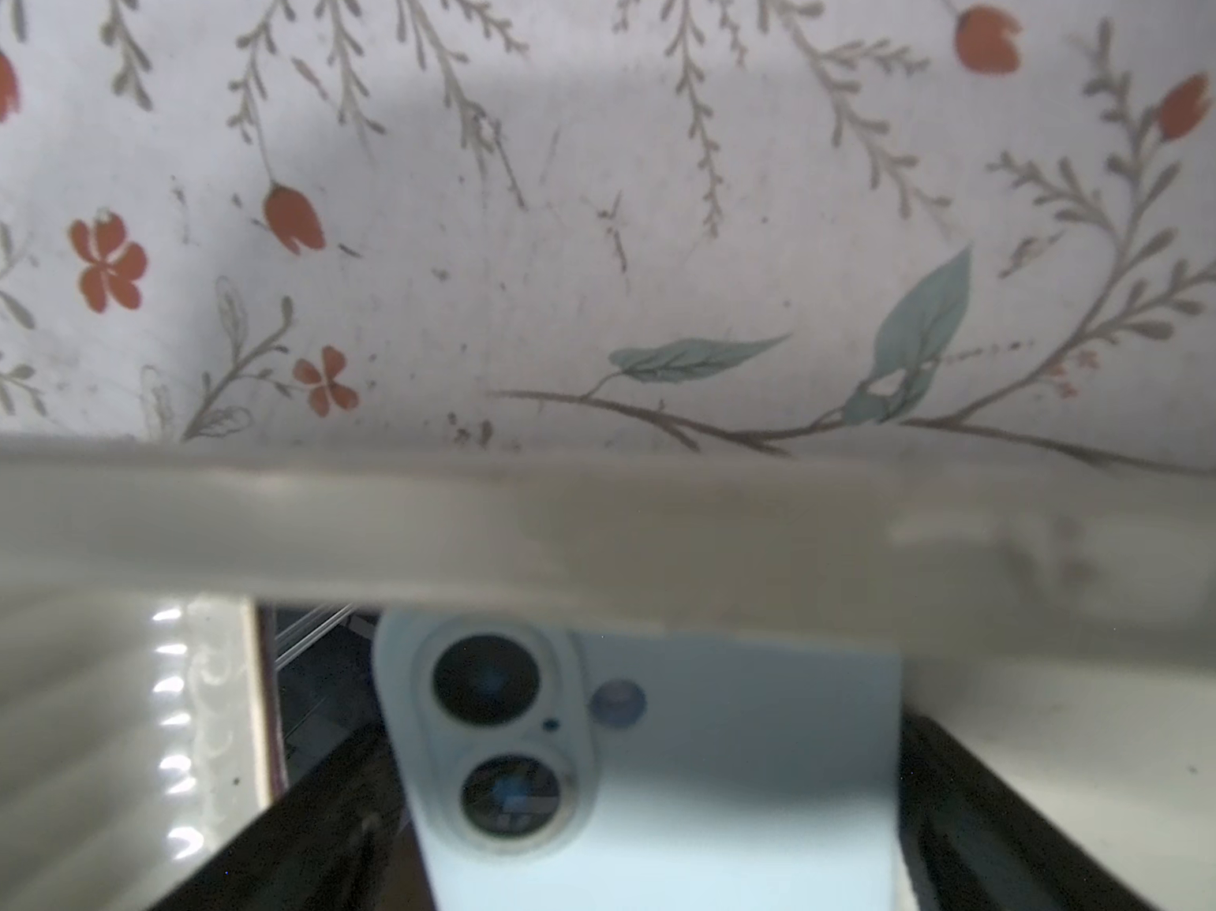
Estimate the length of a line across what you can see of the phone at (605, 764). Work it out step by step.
Physical span ~ 7.2 cm
Edge pixels: (398, 764), (896, 764)
Apparent span = 896 - 398 = 498 px
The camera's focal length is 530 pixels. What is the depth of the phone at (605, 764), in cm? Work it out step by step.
Depth = focal length * physical span / apparent span = 530 * 7.2 / 498 = 7.7 cm
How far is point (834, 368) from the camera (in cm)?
8.6
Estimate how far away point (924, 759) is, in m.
0.082
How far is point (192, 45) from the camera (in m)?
0.088
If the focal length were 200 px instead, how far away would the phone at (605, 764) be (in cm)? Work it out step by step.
Depth = focal length * physical span / apparent span = 200 * 7.2 / 498 = 2.9 cm
